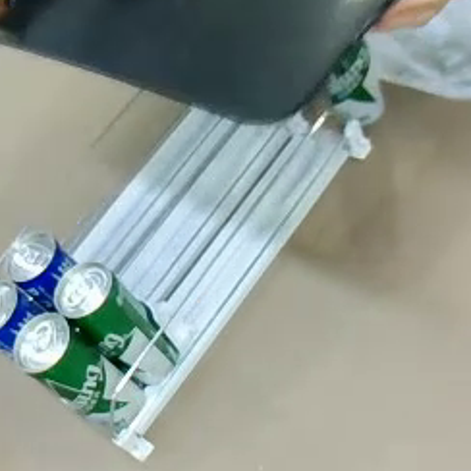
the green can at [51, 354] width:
1.8 in
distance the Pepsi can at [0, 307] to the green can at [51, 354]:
3.1 in
